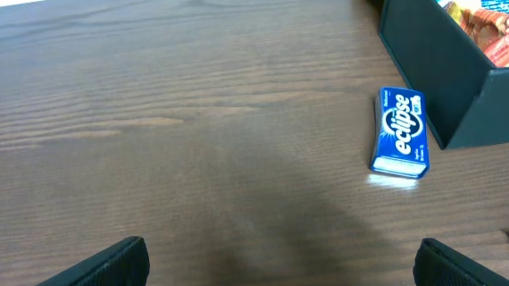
with the box at <494, 105> as reference, is the small blue packet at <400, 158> up or down in the image
a: down b: up
Answer: a
What horizontal direction, left or right, takes the small blue packet to the box at <494, 105> in this picture?
a: right b: left
Answer: a
From this view, does the small blue packet appear narrower than 6 centimeters?
a: Yes b: No
Answer: a
